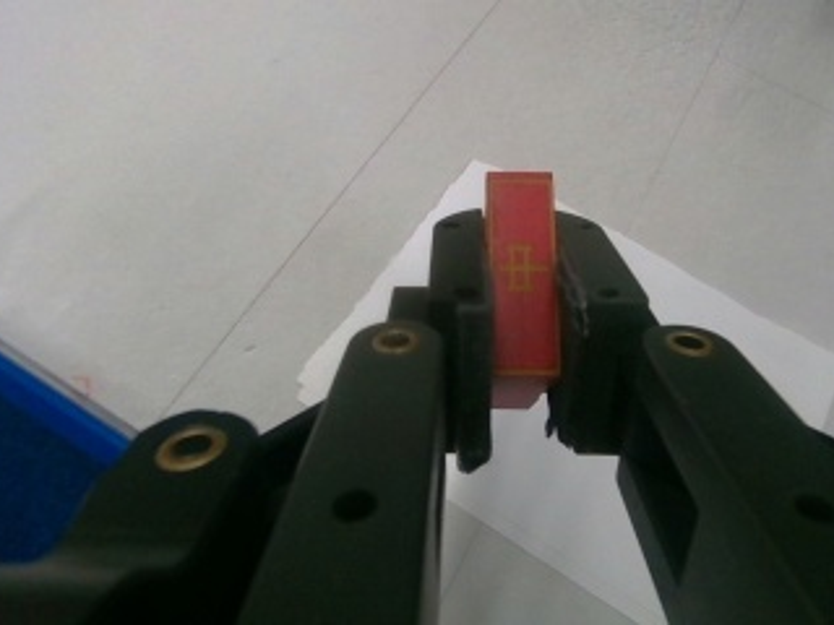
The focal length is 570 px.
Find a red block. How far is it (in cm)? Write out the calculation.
Position in the image: (519, 188)
Edge pixels: (518, 171), (528, 408)
Span in the image = √((528 − 518)² + (408 − 171)²) = 237 px
Actual span ≈ 4.5 cm
Depth = focal length × actual span / span in the image = 570 × 4.5 / 237 = 10.8 cm
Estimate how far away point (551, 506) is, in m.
0.161
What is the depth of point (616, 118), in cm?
22.2
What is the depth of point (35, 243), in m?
0.173
